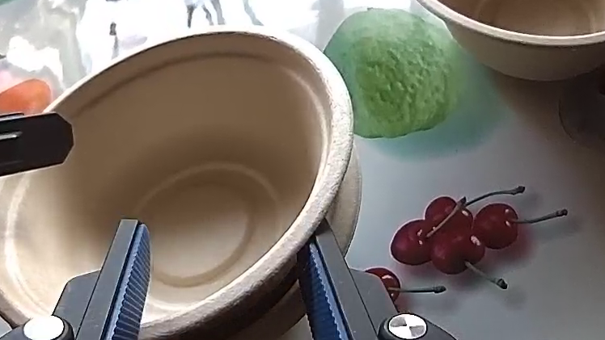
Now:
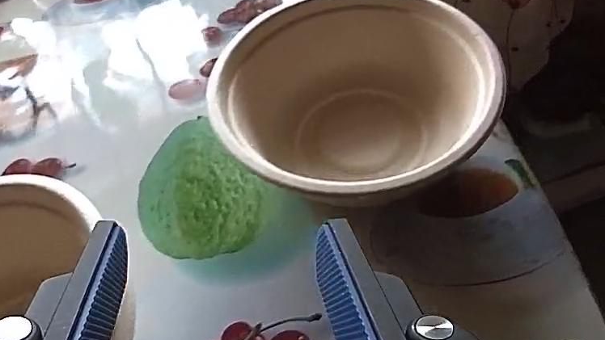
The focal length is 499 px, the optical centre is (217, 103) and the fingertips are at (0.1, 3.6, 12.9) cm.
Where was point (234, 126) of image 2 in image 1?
out of view
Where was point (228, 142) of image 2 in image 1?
[435, 2]
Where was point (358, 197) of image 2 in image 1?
[562, 55]
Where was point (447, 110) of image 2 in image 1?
out of view
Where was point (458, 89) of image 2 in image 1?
out of view
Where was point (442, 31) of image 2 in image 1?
out of view
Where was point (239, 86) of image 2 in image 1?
out of view
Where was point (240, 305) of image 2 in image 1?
[442, 179]
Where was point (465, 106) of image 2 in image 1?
out of view
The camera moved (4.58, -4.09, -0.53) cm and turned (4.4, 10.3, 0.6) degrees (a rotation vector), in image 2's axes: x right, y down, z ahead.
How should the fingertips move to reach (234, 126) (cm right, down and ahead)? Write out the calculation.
Same point in image 1: out of view, so can't triangulate
Depth: about 21.6 cm
Right of the camera = (x - centre x) * depth / focal length = (234 - 217) * 21.6 / 499 = 0.7 cm
Down from the camera = (y - centre y) * depth / focal length = (126 - 103) * 21.6 / 499 = 1.0 cm
From the fingertips = (right, down, depth) - fingertips = (0.7, 1.0, 21.6) - (0.1, 3.6, 12.9) = (0.6, -2.6, 8.7) cm
Between the fingers? no
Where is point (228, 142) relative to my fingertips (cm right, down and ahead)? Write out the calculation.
Same point in image 1: (435, 2)
Lens distortion: too large to triangulate
Depth: about 19.9 cm
Right of the camera = (x - centre x) * depth / focal length = (228 - 217) * 19.9 / 499 = 0.4 cm
Down from the camera = (y - centre y) * depth / focal length = (142 - 103) * 19.9 / 499 = 1.6 cm
From the fingertips = (right, down, depth) - fingertips = (0.4, 1.6, 19.9) - (0.1, 3.6, 12.9) = (0.3, -2.0, 7.0) cm
Between the fingers? no
